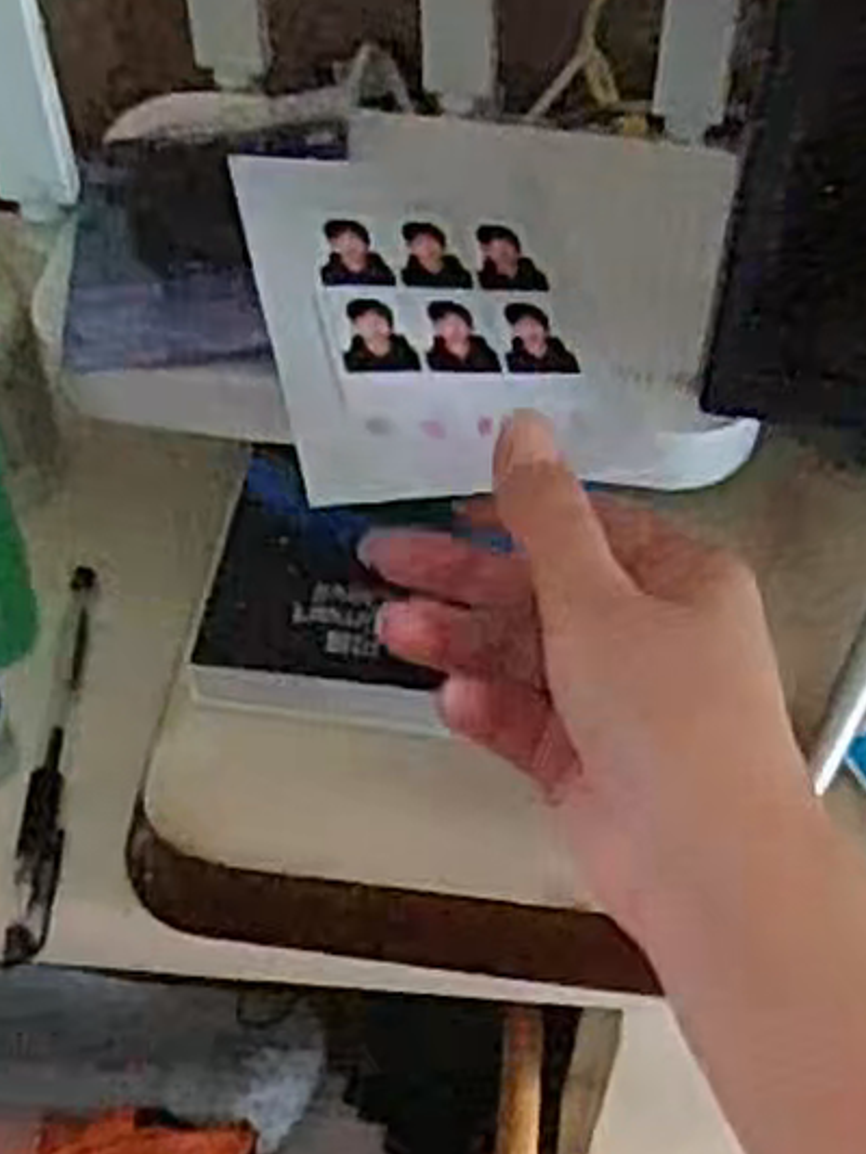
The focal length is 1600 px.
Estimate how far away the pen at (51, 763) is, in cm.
52.1
